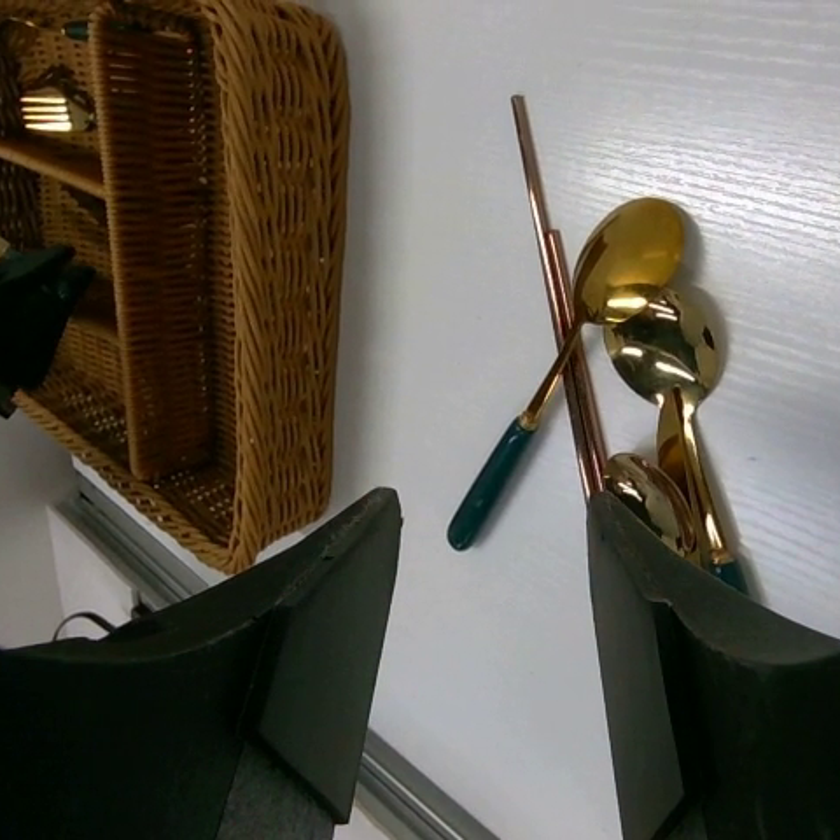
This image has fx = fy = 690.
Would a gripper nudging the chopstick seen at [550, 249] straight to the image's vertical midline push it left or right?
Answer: left
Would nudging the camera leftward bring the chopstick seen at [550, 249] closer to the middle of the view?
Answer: no
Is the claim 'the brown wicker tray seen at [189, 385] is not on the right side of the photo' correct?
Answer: yes
